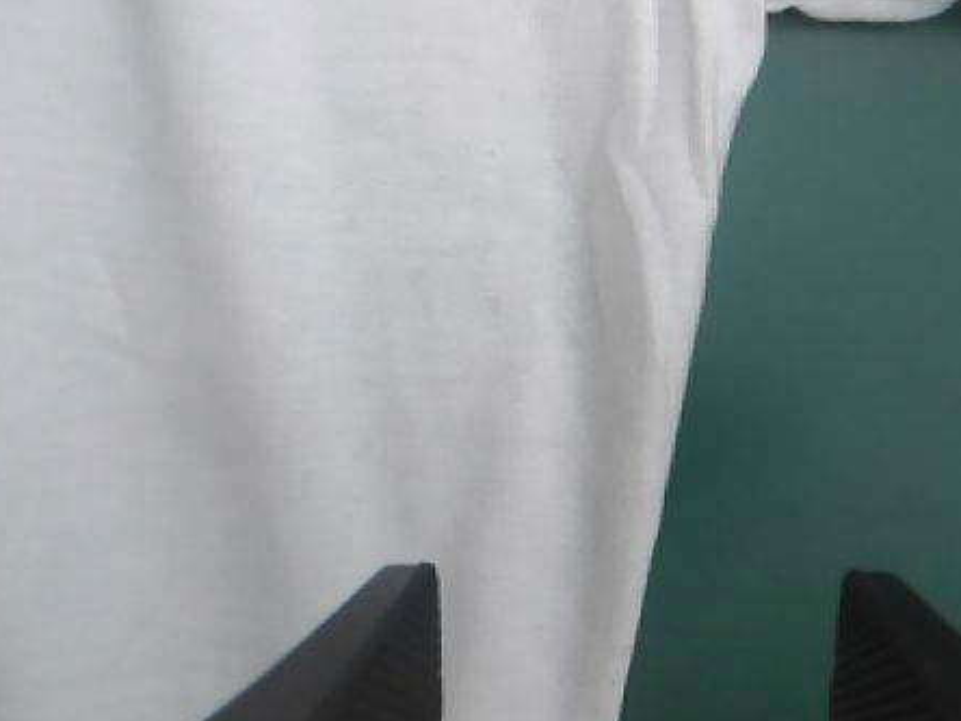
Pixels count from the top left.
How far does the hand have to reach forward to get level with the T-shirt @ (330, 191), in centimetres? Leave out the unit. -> 8.2
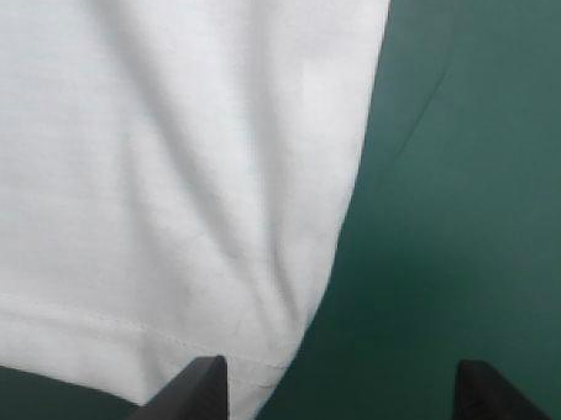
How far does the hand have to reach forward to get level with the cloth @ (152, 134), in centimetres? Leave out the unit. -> 6.8
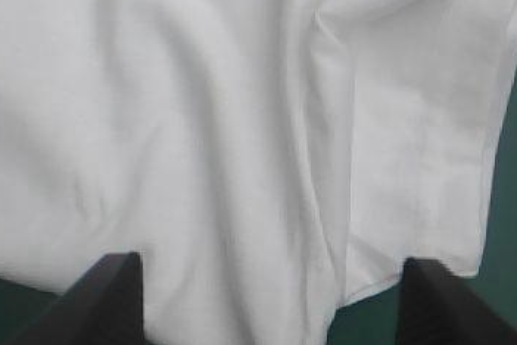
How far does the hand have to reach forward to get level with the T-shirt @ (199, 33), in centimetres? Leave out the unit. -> 17.7
